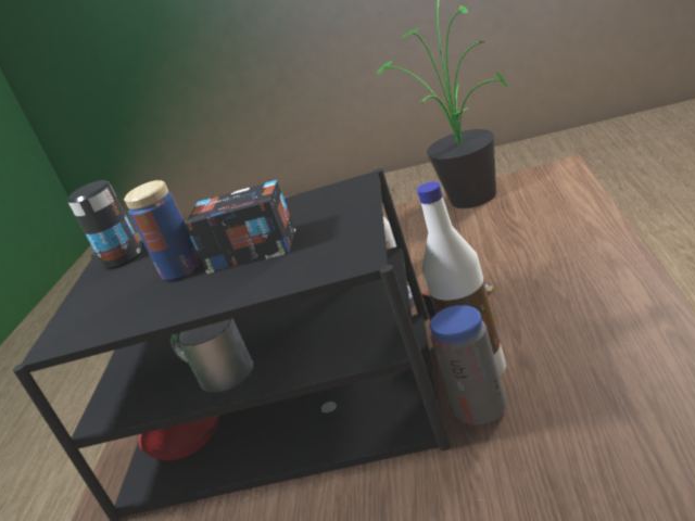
Give an estimate of the distance between the can at pixel [105, 224] and the jar at pixel [467, 365].
(1) 15.5 inches
(2) 31.0 inches
(3) 11.0 inches
(4) 21.9 inches
(4) 21.9 inches
How much farther from the camera is the can at pixel [105, 224] than the jar at pixel [467, 365]?
(1) 3.6 inches
(2) 5.4 inches
(2) 5.4 inches
What's the depth to the box at pixel [241, 227]?
(1) 78.1 inches
(2) 17.2 inches
(3) 36.6 inches
(3) 36.6 inches
I need to know if pixel [283, 436] is closer than 70 inches to the camera.
(1) Yes
(2) No
(1) Yes
